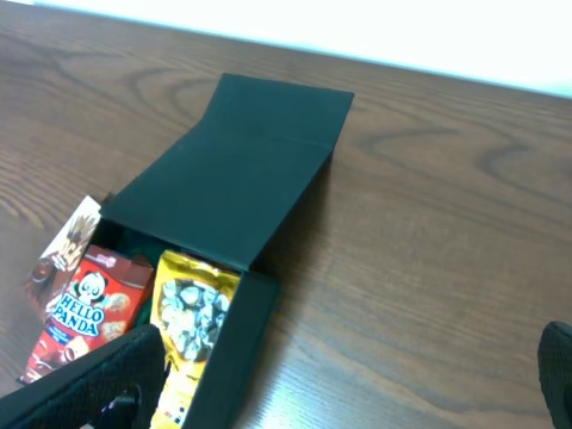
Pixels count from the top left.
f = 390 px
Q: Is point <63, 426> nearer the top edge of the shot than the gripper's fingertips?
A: no
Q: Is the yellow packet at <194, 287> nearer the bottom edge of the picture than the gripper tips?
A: no
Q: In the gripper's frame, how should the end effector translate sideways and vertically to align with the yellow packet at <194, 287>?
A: left 15.1cm and down 15.6cm
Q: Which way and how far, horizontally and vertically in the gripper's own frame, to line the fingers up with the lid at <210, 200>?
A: left 14.8cm and down 9.0cm
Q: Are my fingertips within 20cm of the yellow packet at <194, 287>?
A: no
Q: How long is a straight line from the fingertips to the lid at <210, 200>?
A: approximately 35.5cm
